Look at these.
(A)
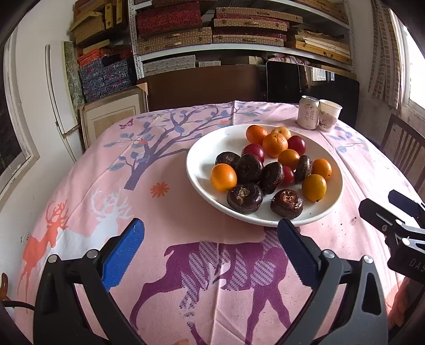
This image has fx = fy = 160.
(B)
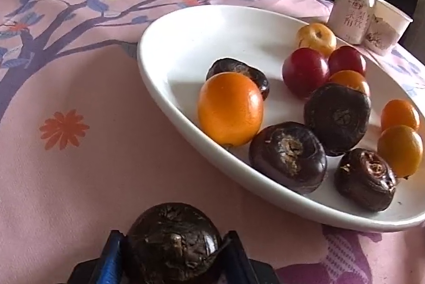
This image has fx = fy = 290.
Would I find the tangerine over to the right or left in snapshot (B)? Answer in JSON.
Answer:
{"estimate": "right"}
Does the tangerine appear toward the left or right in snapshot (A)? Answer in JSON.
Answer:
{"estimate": "right"}
